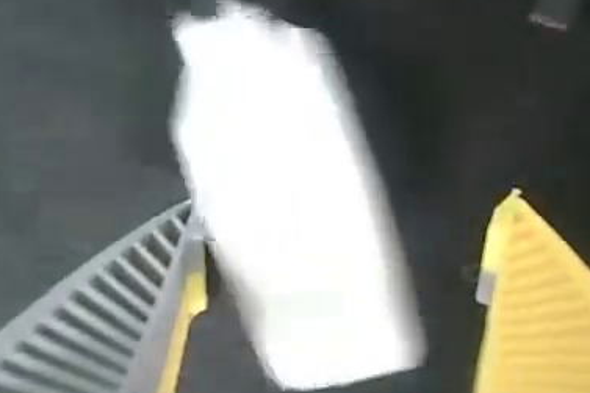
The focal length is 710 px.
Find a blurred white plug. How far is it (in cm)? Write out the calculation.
Position in the image: (290, 212)
Edge pixels: (216, 2), (355, 381)
Span in the image = √((355 − 216)² + (381 − 2)²) = 404 px
Physical span ≈ 6.4 cm
Depth = focal length × physical span ÷ span in the image = 710 × 6.4 ÷ 404 = 11.2 cm
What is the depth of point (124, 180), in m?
0.125
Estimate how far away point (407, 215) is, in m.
0.127
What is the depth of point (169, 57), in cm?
11.8
